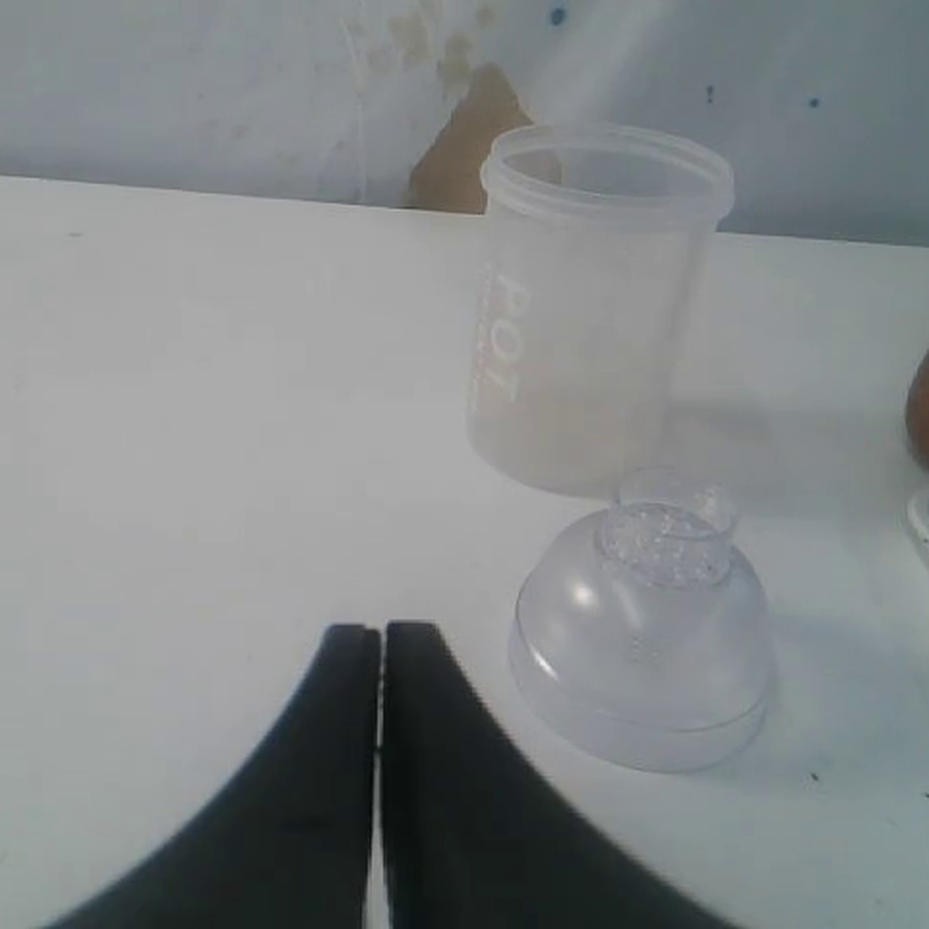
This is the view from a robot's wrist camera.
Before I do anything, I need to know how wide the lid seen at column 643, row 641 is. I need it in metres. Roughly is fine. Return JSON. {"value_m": 0.08}
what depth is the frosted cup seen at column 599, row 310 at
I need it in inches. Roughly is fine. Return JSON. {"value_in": 15}
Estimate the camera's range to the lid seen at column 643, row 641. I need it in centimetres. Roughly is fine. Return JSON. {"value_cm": 30}
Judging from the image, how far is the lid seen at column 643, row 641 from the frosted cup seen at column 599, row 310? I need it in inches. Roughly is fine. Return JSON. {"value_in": 5}
